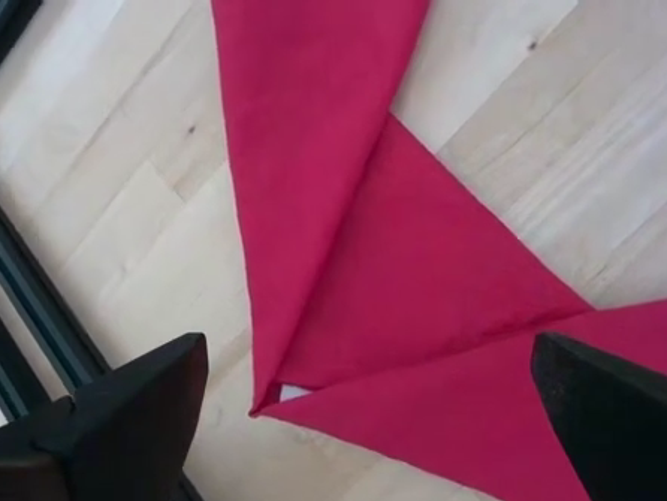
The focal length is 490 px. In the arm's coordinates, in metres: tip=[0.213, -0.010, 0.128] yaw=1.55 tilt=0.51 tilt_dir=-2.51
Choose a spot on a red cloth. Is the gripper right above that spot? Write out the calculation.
Red cloth: pixel (404, 293)
Going straight down, the gripper lands at: (440, 326)
Error right in the image ≈ -0.018 m
Error up in the image ≈ 0.017 m
Image right, in the arm's axes = (cos(yaw), sin(yaw)) = (cos(1.55), sin(1.55)) = (0.021, 1.000)
Image up, in the arm's axes = (-sin(yaw), cos(yaw)) = (-1.000, 0.021)
Move = error right × image right + error up × image up = -0.018 × (0.021, 1.000) + 0.017 × (-1.000, 0.021) = (-0.017, -0.018) m
New position = tip + move = (0.213, -0.010) + (-0.017, -0.018) = (0.196, -0.028) m
Length of the move = √((-0.017)² + (-0.018)²) = 0.025 m
Lined up (within 0.02 m)? 0.025 ≥ 0.02, so no
